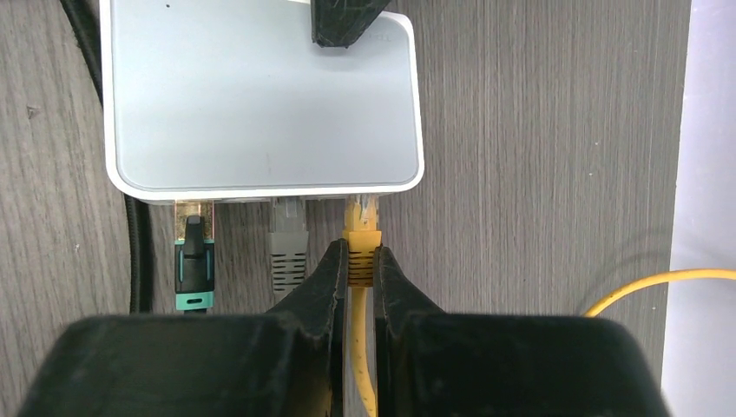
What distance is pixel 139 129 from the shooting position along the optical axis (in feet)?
0.36

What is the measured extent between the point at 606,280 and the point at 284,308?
0.894 feet

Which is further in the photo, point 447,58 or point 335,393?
point 447,58

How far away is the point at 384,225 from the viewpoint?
0.18 m

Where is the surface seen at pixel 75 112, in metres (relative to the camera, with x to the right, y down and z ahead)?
(-0.099, -0.033, 0.124)

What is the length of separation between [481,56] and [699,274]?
26.4cm

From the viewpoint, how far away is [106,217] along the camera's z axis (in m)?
0.13

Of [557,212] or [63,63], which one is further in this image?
[557,212]

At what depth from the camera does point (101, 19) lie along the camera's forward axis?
0.11 meters

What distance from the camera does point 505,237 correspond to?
22.2 centimetres

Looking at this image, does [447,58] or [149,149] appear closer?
[149,149]

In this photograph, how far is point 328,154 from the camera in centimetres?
12.7

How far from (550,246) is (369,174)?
0.16 m

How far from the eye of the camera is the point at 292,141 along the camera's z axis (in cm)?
12.4

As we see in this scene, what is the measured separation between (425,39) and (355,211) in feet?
0.33

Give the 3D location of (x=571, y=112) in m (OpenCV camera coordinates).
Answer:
(0.128, -0.062, 0.237)

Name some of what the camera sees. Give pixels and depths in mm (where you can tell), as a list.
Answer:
- green-booted plug [194,261]: 118 mm
- grey-booted plug [288,243]: 134 mm
- yellow-booted cable plug [363,239]

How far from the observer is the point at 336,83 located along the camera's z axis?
12.9 cm
